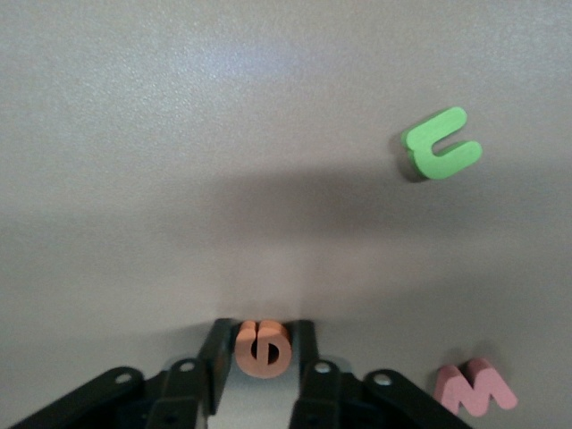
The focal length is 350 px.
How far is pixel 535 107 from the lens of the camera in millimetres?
137

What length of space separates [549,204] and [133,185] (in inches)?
6.90

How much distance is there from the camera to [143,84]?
0.450 feet

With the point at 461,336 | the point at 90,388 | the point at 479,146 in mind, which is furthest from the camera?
the point at 461,336

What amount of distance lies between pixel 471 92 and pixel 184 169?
0.392ft

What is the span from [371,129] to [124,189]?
0.105 meters

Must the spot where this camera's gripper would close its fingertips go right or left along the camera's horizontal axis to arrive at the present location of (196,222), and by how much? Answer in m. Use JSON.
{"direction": "left", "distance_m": 0.029}

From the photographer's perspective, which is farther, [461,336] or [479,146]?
[461,336]

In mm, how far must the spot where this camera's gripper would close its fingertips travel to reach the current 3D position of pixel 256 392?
25

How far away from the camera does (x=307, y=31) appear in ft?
0.434

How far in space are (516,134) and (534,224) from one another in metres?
0.039

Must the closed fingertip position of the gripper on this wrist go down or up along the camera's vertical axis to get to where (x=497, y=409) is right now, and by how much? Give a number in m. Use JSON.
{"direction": "down", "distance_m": 0.034}

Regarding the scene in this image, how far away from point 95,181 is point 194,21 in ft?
0.252

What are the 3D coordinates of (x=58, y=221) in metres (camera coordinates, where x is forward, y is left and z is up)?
(0.149, 0.100, -0.002)

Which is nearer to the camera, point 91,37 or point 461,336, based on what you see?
point 91,37

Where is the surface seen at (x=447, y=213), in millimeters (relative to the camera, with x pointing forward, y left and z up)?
(146, -67, 1)

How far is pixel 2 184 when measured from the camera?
0.478ft

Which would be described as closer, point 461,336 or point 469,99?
point 469,99

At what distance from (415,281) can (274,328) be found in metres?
0.065

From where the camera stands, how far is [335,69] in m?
0.135

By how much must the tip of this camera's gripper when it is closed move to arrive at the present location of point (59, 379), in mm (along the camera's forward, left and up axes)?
(0, 99, -19)

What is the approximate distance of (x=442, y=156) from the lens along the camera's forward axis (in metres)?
0.134

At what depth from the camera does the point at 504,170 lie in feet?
0.465

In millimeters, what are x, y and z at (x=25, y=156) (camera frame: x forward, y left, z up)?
(143, 110, 25)

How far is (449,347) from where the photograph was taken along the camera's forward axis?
15.8 centimetres

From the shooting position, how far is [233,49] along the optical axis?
0.440ft

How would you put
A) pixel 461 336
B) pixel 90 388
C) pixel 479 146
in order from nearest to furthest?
pixel 90 388
pixel 479 146
pixel 461 336
